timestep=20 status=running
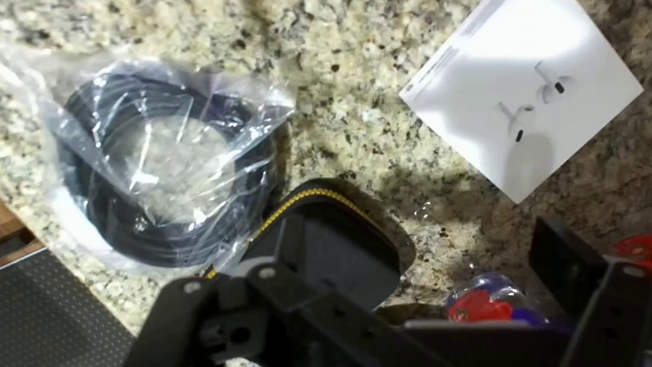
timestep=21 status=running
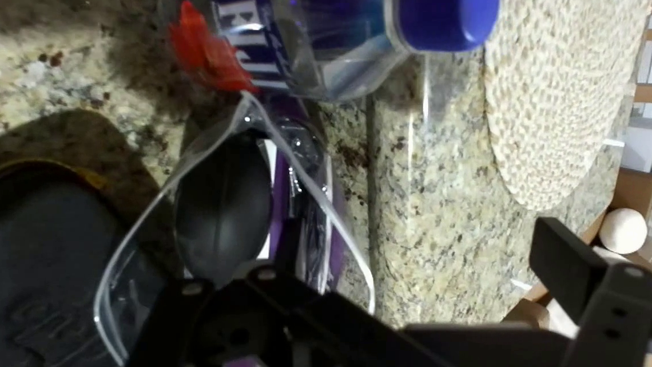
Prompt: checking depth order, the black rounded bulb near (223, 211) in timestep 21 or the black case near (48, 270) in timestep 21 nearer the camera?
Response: black case

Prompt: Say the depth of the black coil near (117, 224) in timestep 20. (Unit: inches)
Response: 11.5

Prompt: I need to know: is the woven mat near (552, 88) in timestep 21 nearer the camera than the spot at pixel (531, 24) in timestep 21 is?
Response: no

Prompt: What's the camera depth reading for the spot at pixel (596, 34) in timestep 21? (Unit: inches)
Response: 15.2

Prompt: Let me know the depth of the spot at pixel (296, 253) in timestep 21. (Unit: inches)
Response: 5.1

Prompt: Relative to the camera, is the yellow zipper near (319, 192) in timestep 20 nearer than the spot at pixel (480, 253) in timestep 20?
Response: yes

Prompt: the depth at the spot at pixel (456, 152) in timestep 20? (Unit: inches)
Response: 12.0

